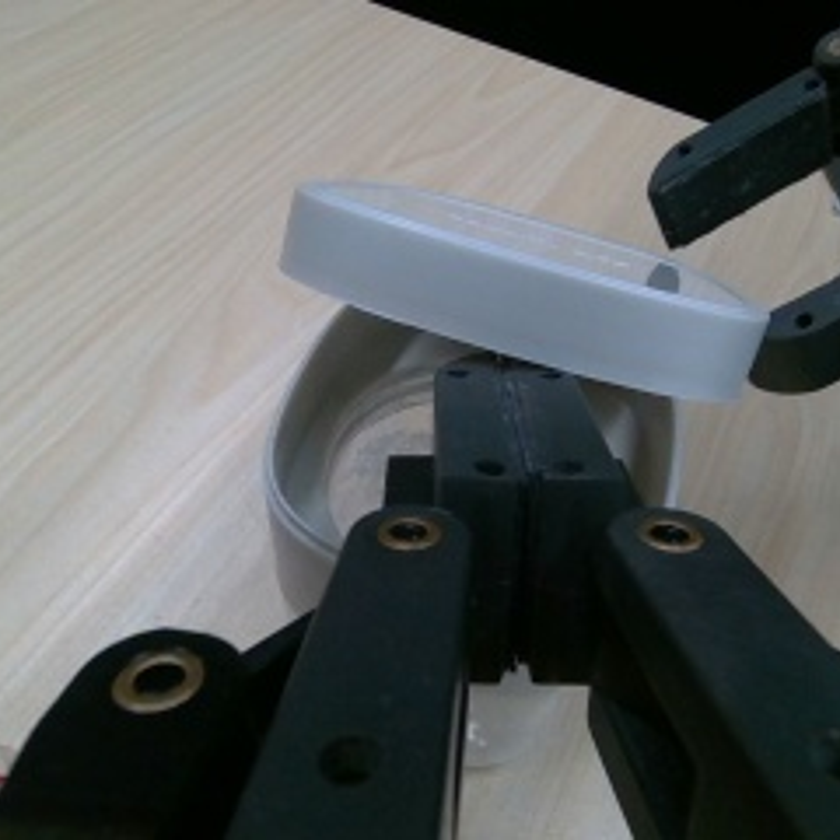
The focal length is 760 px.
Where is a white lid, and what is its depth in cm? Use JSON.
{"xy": [502, 281], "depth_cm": 10.8}
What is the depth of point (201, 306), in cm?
29.7
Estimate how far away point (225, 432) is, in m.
0.262
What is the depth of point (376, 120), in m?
0.388
